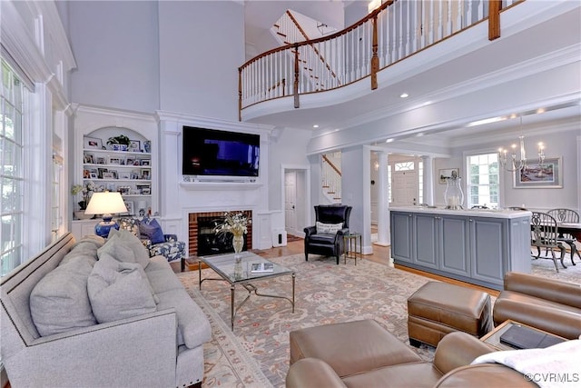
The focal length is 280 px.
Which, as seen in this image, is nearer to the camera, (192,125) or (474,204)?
(192,125)

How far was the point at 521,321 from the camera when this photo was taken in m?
1.83

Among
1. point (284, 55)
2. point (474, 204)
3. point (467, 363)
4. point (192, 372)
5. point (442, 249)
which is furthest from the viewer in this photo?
point (474, 204)

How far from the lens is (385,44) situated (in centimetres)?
423

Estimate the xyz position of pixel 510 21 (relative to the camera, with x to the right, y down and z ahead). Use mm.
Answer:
(2114, -1656, 2686)

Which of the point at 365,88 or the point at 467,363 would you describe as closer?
the point at 467,363

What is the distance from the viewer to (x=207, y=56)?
19.2 ft

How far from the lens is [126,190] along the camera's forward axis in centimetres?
543

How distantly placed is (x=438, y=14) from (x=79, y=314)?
15.0ft

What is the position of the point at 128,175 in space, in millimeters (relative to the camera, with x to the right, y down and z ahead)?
(-3223, -361, 5562)

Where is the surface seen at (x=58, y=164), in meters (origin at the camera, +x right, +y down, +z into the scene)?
(-3.28, -0.42, 3.96)

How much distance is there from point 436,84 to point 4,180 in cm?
475

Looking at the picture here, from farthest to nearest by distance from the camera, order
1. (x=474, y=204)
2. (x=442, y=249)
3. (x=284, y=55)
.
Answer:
(x=474, y=204) > (x=284, y=55) > (x=442, y=249)

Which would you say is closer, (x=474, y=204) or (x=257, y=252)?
(x=257, y=252)

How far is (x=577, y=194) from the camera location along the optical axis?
19.7 feet

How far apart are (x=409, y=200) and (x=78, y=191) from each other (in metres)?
8.61

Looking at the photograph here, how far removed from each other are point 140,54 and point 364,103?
14.3 feet

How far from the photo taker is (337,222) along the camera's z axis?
5.59 metres

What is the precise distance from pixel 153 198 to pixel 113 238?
10.3ft

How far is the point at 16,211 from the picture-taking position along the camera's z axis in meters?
2.36

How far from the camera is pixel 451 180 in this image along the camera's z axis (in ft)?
14.3

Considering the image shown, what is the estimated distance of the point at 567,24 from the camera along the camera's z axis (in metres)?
2.55

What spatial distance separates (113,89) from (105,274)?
462 centimetres
